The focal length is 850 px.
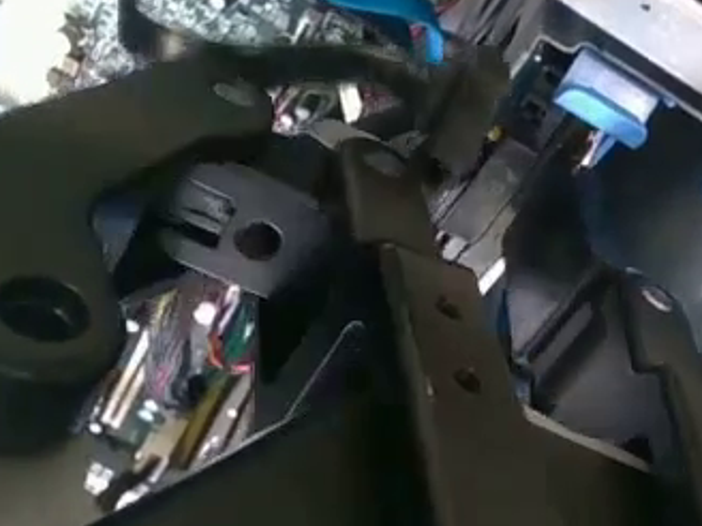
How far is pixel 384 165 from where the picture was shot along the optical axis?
0.381 feet

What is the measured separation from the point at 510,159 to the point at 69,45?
8.98 inches

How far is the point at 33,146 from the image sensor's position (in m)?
0.090

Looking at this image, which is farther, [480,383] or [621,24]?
[621,24]

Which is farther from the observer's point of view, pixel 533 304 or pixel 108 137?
pixel 533 304

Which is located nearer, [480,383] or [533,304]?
[480,383]

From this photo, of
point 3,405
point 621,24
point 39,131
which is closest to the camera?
point 3,405

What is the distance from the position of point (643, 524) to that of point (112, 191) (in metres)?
0.064

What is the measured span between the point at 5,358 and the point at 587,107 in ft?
0.319

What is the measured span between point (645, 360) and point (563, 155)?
5.7cm

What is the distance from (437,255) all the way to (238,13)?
0.216 m

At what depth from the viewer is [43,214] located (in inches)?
3.28

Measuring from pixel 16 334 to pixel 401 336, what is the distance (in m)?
0.035

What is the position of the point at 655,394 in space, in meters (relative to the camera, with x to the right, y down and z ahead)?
(0.036, 0.016, 0.097)

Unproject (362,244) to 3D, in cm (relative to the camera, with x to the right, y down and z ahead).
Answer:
(0.2, -0.2, 10.1)

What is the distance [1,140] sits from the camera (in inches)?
3.53

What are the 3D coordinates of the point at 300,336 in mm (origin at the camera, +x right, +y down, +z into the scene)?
(-6, 9, 110)

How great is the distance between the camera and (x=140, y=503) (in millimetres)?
71

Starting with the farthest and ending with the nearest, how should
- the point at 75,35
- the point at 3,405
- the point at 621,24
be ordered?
the point at 75,35 → the point at 621,24 → the point at 3,405

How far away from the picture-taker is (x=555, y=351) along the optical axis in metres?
0.123

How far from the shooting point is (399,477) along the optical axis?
0.078 meters

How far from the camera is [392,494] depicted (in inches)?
3.06

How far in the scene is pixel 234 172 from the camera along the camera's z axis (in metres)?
0.103
